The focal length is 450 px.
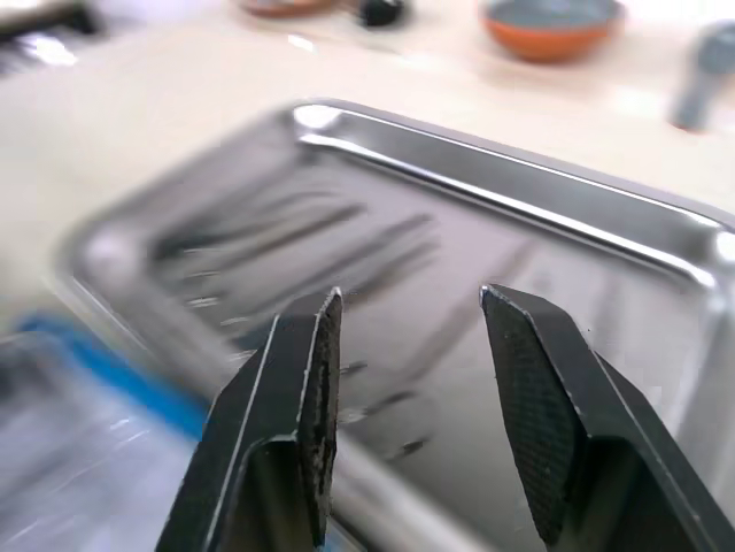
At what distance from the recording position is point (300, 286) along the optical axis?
0.23 m

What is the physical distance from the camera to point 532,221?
0.26 m

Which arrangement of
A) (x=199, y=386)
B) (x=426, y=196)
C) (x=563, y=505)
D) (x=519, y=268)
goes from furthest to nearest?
(x=426, y=196), (x=519, y=268), (x=199, y=386), (x=563, y=505)

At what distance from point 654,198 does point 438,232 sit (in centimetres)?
11.1

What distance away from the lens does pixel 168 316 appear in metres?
0.21

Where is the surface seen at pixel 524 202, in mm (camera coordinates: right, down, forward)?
(91, -40, 258)

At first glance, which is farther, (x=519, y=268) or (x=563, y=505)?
(x=519, y=268)

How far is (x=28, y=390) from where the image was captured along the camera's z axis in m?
0.19

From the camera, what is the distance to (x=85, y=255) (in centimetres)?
25.1

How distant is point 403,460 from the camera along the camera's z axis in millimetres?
160

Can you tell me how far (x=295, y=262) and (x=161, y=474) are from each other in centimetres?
12.0

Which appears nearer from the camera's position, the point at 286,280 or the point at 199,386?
the point at 199,386

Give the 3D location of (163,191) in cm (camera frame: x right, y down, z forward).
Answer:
(-13.3, -5.3, 29.3)

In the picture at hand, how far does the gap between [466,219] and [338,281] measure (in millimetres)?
86

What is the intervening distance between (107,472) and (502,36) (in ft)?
1.34

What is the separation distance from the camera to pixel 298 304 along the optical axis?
0.266 ft

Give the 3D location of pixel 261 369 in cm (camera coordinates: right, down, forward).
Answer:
(-1.6, 1.4, 6.6)

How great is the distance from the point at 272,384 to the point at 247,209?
229mm

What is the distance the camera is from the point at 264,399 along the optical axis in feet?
0.20

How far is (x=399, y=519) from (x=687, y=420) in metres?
0.11

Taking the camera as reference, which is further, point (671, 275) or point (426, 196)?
point (426, 196)

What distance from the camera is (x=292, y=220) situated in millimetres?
270

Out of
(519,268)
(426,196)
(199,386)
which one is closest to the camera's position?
(199,386)
